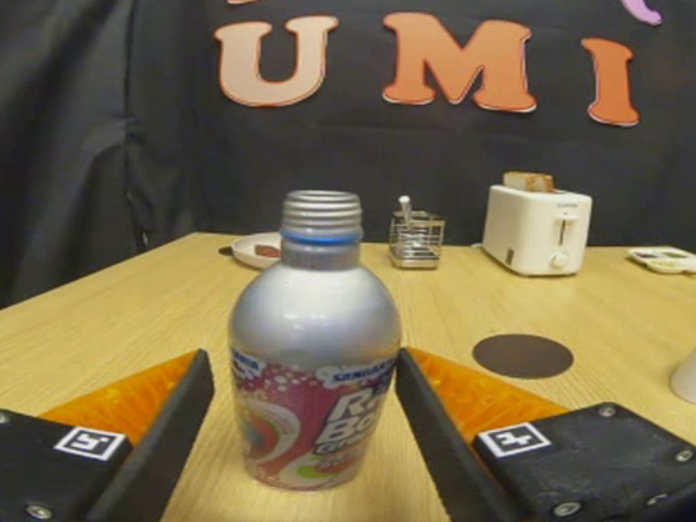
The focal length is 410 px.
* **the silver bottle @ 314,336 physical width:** 2.4 inches.
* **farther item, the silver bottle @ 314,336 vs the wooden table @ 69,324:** The wooden table.
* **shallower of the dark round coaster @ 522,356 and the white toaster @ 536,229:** The dark round coaster.
